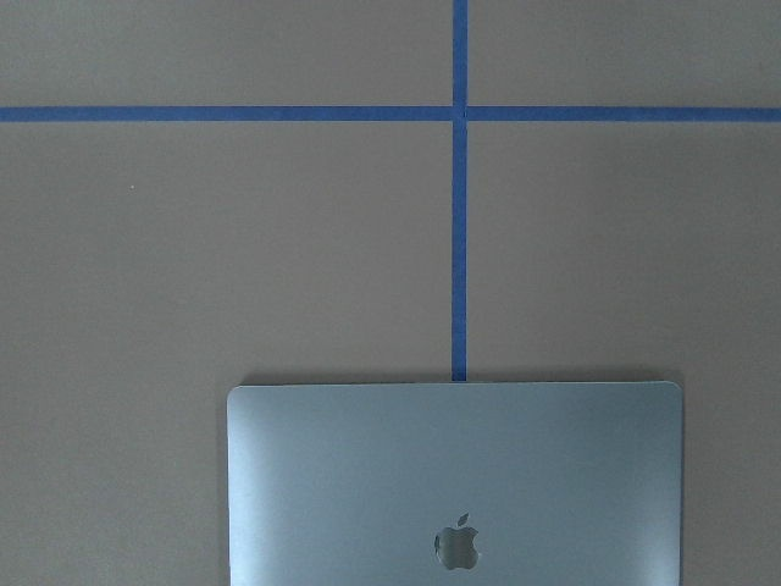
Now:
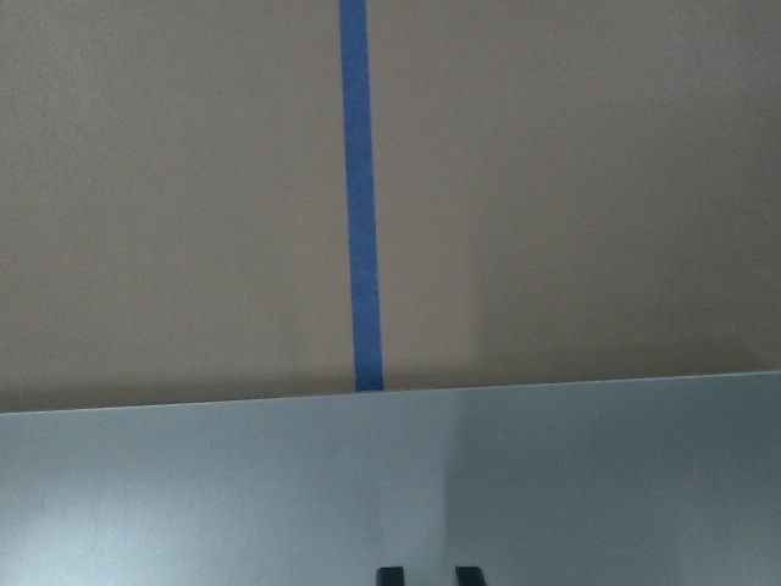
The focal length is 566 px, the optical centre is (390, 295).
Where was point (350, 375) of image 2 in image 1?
[449, 371]
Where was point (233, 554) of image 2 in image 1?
[387, 457]
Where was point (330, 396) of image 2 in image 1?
[440, 383]
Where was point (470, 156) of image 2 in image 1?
[519, 261]
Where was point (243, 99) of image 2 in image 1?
[400, 221]
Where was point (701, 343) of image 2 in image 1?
[630, 368]
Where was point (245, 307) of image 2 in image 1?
[395, 333]
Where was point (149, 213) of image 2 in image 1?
[347, 280]
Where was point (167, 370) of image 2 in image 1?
[353, 363]
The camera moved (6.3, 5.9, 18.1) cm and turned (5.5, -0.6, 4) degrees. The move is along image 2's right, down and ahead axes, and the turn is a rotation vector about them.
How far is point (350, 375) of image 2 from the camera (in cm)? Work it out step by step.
In image 1: (449, 371)
Lens distortion: small
With the camera's turn undone = (449, 371) rotated by (-5.5, 0.6, -4) degrees = (463, 423)
Disparity in x = 463 − 350 = 113 px
Pixels from centre = 463 − 390 = 73 px
Depth = (focal length × move right − pixels from centre × move ahead) ÷ disparity = (566 × 6.3 − 73 × 18.1) ÷ 113 = (3565.8 − 1321.3) ÷ 113 = 2244.5 ÷ 113 = 19.9 cm
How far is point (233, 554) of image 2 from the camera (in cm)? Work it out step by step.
In image 1: (387, 457)
Lens distortion: small
With the camera's turn undone = (387, 457) rotated by (-5.5, 0.6, -4) degrees = (407, 517)
Disparity in x = 407 − 233 = 174 px
Pixels from centre = 407 − 390 = 17 px
Depth = (focal length × move right − pixels from centre × move ahead) ÷ disparity = (566 × 6.3 − 17 × 18.1) ÷ 174 = (3565.8 − 307.7) ÷ 174 = 3258.1 ÷ 174 = 18.7 cm
